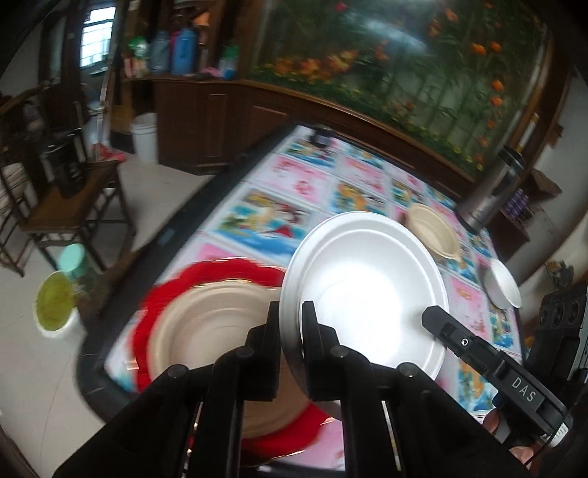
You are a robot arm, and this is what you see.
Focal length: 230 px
> How far do you reckon the spot at (309, 303) is from the spot at (126, 338)?
a. 99 mm
b. 213 mm
b
> Compare the depth of the spot at (126, 338) and the spot at (145, 287); which is closer to the camera?
a. the spot at (126, 338)
b. the spot at (145, 287)
a
> In this picture, how far from the camera is the spot at (309, 303)?
a. 115 mm
b. 63 mm
c. 390 mm
d. 212 mm
a
> I'm trying to figure out if the spot at (308, 148) or the spot at (210, 313) is closer to the camera. Which?
a. the spot at (308, 148)
b. the spot at (210, 313)
b
> At what distance from the camera does the spot at (115, 221) appear?
a. 665 mm
b. 443 mm
c. 295 mm
d. 998 mm
d
> What's the distance to the spot at (369, 171) from the camera position?
a. 284 mm
b. 401 mm
c. 802 mm
d. 567 mm
d
